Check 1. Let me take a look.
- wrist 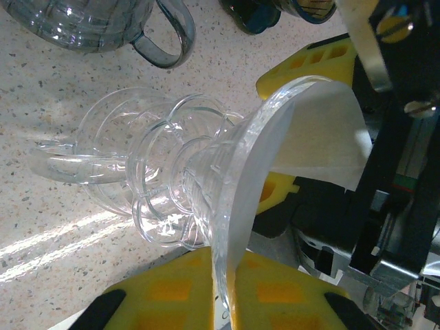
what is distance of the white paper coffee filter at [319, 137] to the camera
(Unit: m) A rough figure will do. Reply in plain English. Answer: The scene depth at the white paper coffee filter at [319, 137] is 0.13 metres.
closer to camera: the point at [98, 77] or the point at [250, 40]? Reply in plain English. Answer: In this photo, of the point at [98, 77] and the point at [250, 40], the one closer to the camera is the point at [98, 77].
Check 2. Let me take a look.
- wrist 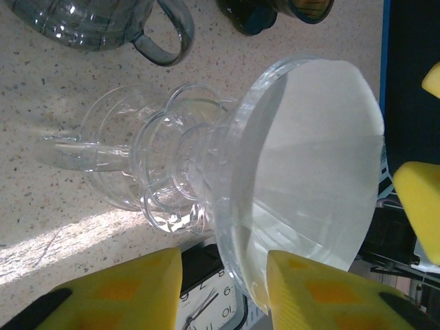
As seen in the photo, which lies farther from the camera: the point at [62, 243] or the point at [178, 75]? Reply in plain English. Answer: Out of the point at [62, 243] and the point at [178, 75], the one further from the camera is the point at [178, 75].
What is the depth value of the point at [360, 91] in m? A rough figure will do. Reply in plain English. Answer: Looking through the camera, the point at [360, 91] is about 0.12 metres away.
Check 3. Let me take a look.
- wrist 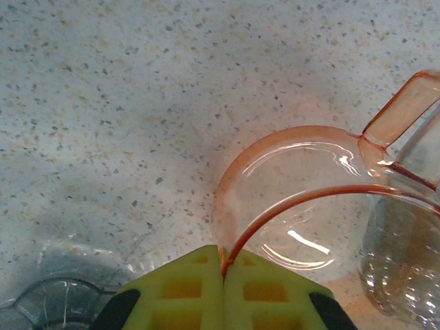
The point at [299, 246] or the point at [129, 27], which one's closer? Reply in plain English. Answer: Looking at the point at [129, 27] and the point at [299, 246], the camera sits closer to the point at [129, 27].
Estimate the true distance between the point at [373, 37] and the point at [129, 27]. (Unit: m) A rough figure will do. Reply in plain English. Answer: The 3D distance between the point at [373, 37] and the point at [129, 27] comes to 0.14 metres.
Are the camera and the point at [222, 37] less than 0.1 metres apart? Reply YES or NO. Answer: NO.
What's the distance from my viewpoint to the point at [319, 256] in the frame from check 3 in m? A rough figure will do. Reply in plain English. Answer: The point at [319, 256] in the frame from check 3 is at a depth of 0.17 metres.
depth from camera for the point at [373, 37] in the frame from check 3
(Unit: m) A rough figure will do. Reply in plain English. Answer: Looking through the camera, the point at [373, 37] in the frame from check 3 is about 0.16 metres away.
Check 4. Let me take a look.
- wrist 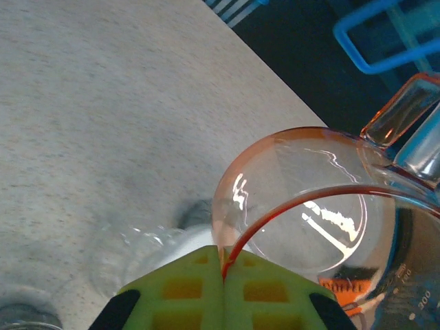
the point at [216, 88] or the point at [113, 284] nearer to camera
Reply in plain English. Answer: The nearer to the camera, of the point at [216, 88] and the point at [113, 284], is the point at [113, 284].
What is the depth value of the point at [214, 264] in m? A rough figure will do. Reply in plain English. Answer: Relative to the camera, the point at [214, 264] sits at a depth of 0.08 metres.
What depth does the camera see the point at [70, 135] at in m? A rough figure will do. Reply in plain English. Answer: Relative to the camera, the point at [70, 135] sits at a depth of 0.32 metres.
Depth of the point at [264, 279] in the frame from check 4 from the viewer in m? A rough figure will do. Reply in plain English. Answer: The point at [264, 279] in the frame from check 4 is at a depth of 0.07 metres.
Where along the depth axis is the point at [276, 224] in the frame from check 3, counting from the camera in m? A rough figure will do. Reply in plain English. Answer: The point at [276, 224] in the frame from check 3 sits 0.16 metres from the camera.
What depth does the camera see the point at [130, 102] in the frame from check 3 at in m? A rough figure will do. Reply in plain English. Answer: The point at [130, 102] in the frame from check 3 sits 0.14 metres from the camera.
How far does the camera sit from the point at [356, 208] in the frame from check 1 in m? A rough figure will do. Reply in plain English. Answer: Relative to the camera, the point at [356, 208] in the frame from check 1 sits at a depth of 0.08 metres.
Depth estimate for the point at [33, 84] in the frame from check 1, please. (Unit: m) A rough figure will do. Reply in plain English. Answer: The point at [33, 84] in the frame from check 1 has a depth from the camera of 0.18 metres.
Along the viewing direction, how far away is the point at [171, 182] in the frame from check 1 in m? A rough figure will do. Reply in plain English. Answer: Seen from the camera, the point at [171, 182] in the frame from check 1 lies at a depth of 0.25 metres.
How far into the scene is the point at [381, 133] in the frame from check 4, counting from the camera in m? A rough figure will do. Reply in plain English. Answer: The picture puts the point at [381, 133] in the frame from check 4 at a depth of 0.11 metres.
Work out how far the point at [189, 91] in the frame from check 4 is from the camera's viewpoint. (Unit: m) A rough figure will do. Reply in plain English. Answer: From where the picture was taken, the point at [189, 91] in the frame from check 4 is about 0.43 metres away.
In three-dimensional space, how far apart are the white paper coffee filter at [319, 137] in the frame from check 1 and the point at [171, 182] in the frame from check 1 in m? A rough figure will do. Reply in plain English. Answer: Measured in 3D, the distance from the white paper coffee filter at [319, 137] in the frame from check 1 to the point at [171, 182] in the frame from check 1 is 0.16 metres.
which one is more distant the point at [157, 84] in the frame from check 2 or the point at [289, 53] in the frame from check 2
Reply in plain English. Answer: Of the point at [157, 84] in the frame from check 2 and the point at [289, 53] in the frame from check 2, the more remote from the camera is the point at [289, 53] in the frame from check 2.
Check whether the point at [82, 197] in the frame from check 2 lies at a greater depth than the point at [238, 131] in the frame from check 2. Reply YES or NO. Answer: YES.
